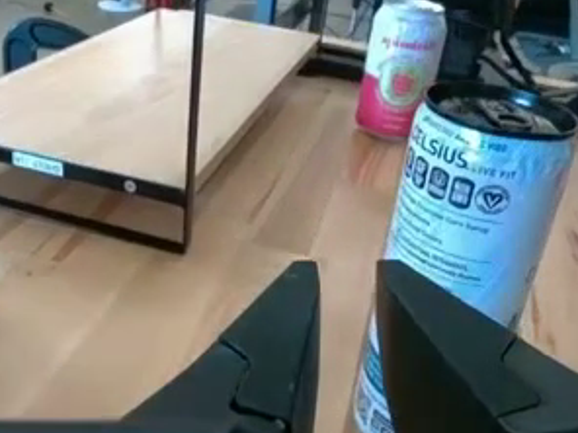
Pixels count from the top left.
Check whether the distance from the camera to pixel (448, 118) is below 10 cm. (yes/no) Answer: no
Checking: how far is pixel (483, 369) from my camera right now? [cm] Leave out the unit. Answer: 7
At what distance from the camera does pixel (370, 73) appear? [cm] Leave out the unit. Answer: 57
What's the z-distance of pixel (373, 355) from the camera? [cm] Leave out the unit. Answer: 28
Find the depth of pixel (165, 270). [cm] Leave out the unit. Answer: 38
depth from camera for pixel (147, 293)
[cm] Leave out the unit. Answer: 36
